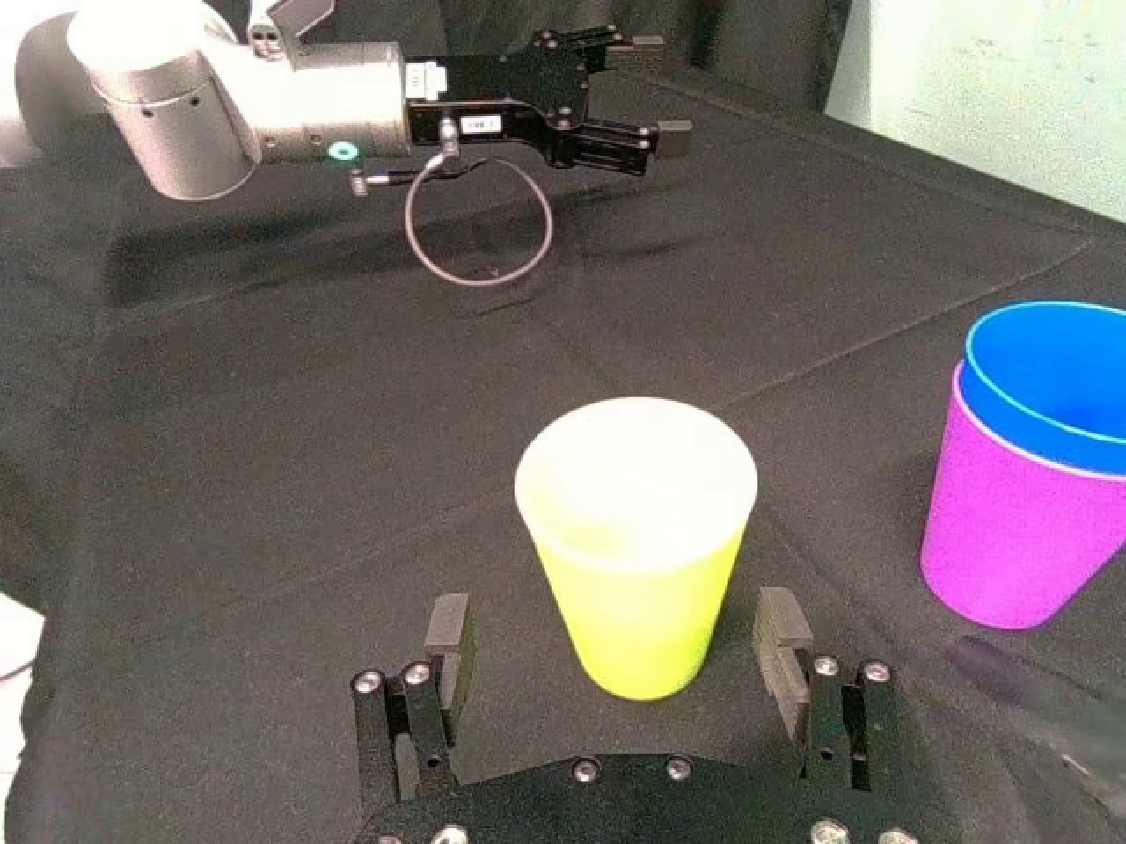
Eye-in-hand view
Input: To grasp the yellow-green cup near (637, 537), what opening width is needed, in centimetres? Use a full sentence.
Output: The yellow-green cup near (637, 537) measures 5.7 cm across.
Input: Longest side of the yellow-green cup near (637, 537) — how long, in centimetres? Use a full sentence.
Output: The overall length of the yellow-green cup near (637, 537) works out to 8.7 cm.
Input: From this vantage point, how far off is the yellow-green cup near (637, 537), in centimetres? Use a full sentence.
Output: The range from the camera to the yellow-green cup near (637, 537) is 21.7 cm.
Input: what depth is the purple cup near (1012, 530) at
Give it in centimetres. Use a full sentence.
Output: In this image, the depth of the purple cup near (1012, 530) is roughly 19.6 cm.
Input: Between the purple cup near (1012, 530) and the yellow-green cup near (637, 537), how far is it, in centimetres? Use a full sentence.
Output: Measured in 3D, the distance from the yellow-green cup near (637, 537) to the purple cup near (1012, 530) is 10.7 cm.
